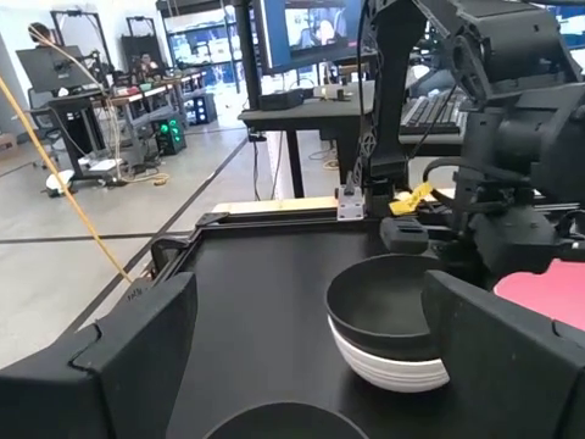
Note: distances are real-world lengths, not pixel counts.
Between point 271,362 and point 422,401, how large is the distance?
0.18m

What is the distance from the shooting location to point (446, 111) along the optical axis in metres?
1.17

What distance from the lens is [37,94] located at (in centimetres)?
392.6

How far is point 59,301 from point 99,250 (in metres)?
0.58

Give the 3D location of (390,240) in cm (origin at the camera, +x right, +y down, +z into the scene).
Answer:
(9.1, 2.0, 37.2)

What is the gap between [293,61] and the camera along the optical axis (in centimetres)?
124.1

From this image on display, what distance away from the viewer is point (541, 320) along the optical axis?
0.08m

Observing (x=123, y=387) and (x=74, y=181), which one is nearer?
(x=123, y=387)

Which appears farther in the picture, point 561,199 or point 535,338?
point 561,199

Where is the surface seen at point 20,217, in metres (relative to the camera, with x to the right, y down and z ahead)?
(-2.538, -0.017, 3.539)

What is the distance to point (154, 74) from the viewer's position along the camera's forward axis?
15.958ft

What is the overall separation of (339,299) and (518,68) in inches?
10.73

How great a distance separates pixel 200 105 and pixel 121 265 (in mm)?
3653

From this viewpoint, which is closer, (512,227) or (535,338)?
(535,338)

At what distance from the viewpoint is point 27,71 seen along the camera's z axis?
139.67 inches

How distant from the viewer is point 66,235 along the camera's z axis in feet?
9.93

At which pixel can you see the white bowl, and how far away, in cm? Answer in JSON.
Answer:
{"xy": [395, 364], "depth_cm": 35.3}

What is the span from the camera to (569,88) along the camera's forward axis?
0.887 feet
